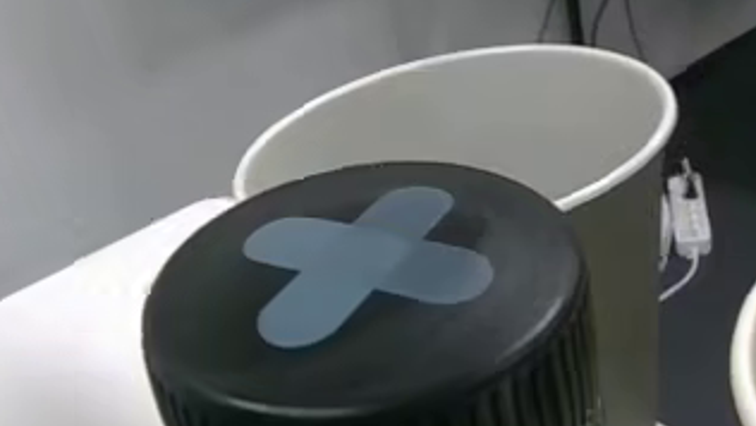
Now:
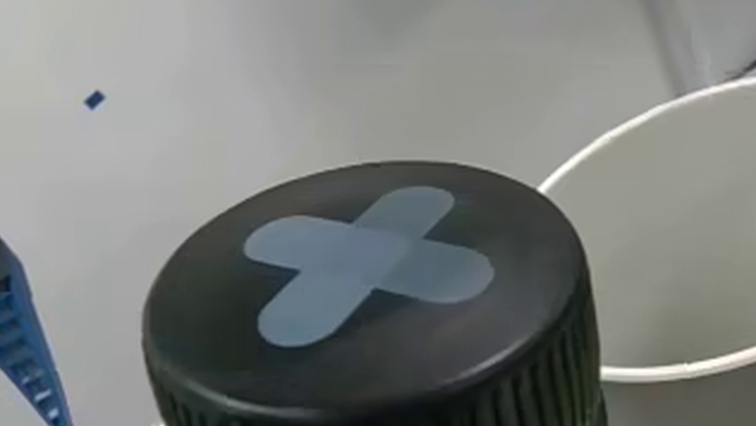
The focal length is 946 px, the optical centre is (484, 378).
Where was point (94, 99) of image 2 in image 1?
out of view
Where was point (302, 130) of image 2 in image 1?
[50, 152]
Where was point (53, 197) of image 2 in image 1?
out of view
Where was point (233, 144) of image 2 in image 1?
out of view
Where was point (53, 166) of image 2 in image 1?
out of view
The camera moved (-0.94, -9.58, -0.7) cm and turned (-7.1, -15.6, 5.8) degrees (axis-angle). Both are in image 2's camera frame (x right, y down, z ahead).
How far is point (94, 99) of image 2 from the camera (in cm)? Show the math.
Match in image 1: out of view, so can't triangulate
Estimated depth ≈ 158.3 cm
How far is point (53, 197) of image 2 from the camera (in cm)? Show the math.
Match in image 1: out of view, so can't triangulate
Estimated depth ≈ 160.6 cm
